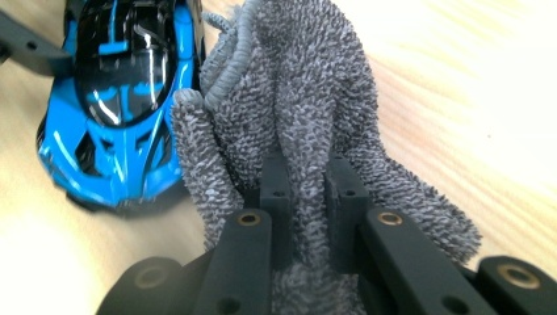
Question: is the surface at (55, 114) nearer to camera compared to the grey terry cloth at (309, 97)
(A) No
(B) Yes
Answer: A

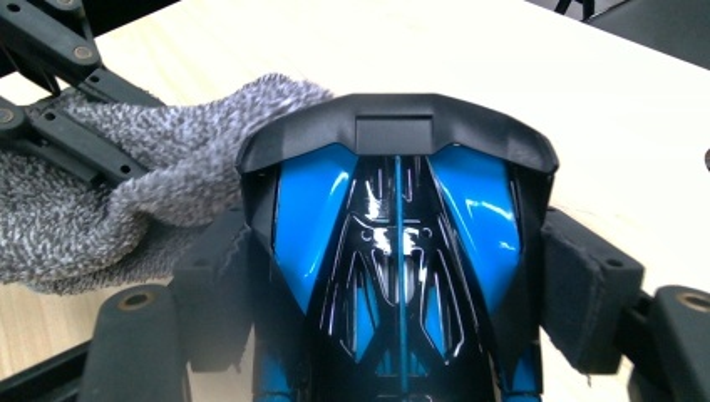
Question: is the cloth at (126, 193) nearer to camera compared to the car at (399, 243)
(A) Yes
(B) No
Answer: B

